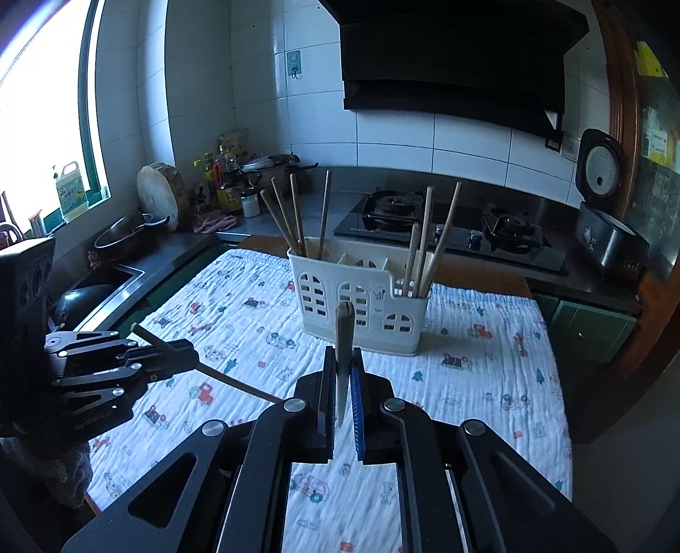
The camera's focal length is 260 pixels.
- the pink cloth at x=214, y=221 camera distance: 86 centimetres
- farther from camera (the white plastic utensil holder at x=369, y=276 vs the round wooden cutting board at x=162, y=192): the round wooden cutting board
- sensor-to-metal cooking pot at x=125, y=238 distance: 70 centimetres
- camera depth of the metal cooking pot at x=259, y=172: 101 centimetres
